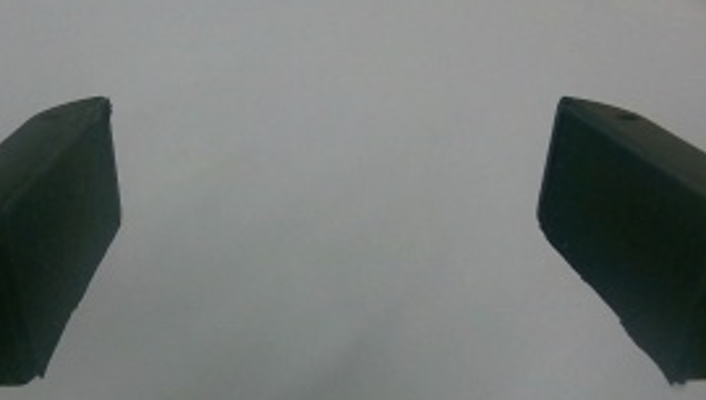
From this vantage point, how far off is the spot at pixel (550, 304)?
18.8 cm
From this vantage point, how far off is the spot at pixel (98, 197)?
9.0 cm
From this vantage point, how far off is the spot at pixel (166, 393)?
15.0 cm
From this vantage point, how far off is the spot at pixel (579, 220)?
9.7 cm
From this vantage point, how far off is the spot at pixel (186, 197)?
18.4 cm
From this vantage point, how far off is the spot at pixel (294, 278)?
17.6 cm
